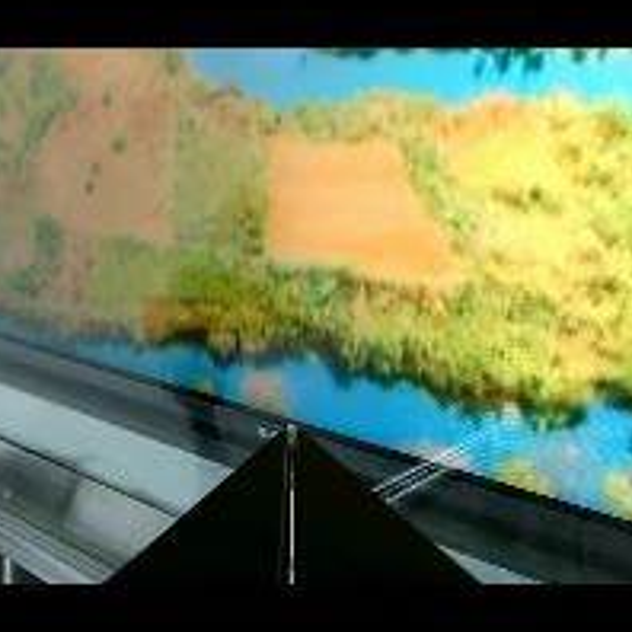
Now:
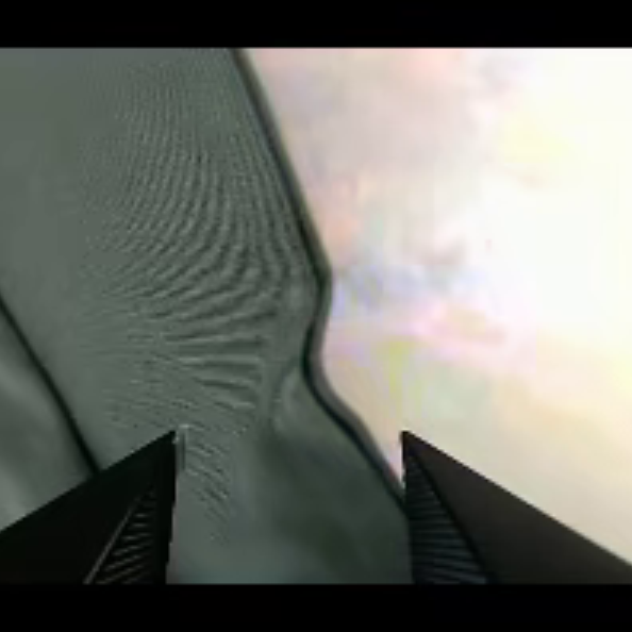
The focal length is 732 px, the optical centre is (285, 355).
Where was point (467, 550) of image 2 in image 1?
on the gripper
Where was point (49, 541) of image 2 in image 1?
on the gripper
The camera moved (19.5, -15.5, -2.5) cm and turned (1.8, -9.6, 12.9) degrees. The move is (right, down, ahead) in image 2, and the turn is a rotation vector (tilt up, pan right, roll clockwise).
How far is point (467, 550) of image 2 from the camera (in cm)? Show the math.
Match in image 1: it moves with the camera, so can't triangulate
Depth by eye ≈ 13.1 cm
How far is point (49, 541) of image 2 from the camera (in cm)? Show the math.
Match in image 1: it moves with the camera, so can't triangulate
Depth by eye ≈ 11.1 cm
